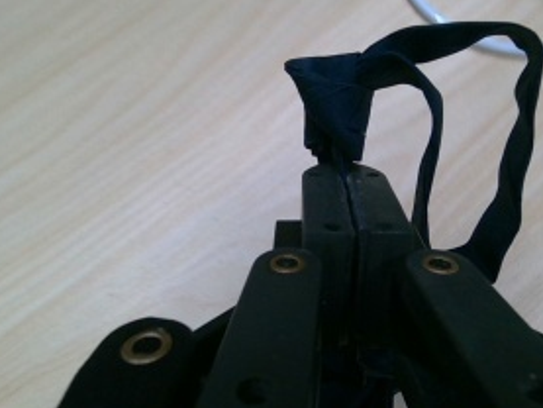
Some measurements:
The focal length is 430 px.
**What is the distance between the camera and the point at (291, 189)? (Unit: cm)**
Around 19.8 cm.

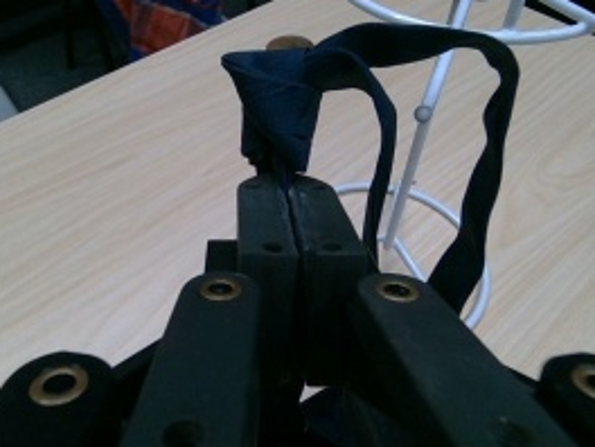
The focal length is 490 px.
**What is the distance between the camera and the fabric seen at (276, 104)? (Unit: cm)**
Around 11.6 cm.

